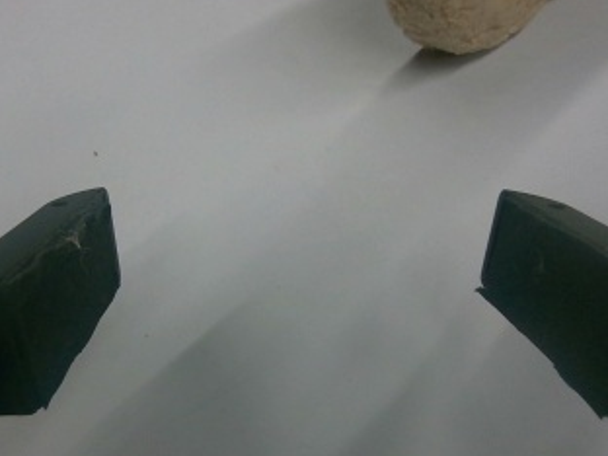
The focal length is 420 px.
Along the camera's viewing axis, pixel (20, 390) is 6 cm out.
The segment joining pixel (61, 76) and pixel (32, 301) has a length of 16 cm.
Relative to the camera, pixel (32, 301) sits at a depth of 6 cm.
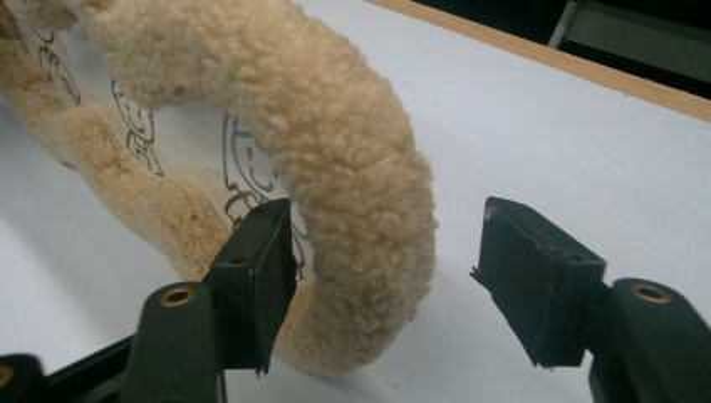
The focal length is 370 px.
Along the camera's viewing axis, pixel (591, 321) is 7 cm out.
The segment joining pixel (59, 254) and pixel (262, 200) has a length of 12 cm.
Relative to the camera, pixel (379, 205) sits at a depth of 8 cm.
